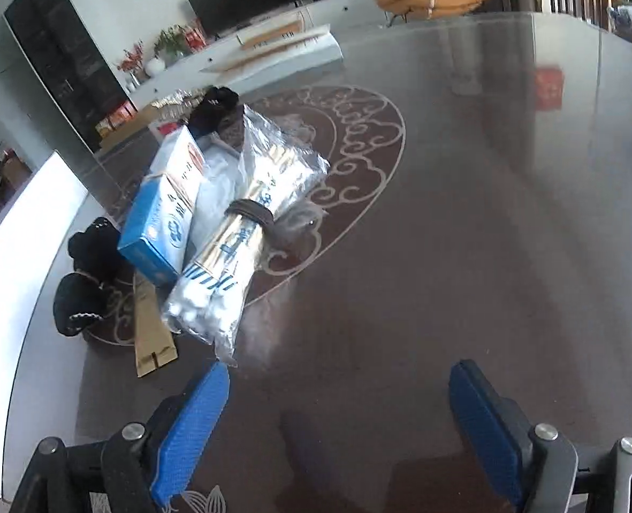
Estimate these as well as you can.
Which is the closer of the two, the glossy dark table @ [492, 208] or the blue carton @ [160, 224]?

glossy dark table

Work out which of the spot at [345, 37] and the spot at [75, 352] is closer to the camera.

spot at [75, 352]

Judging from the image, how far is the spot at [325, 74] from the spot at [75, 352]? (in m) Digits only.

0.389

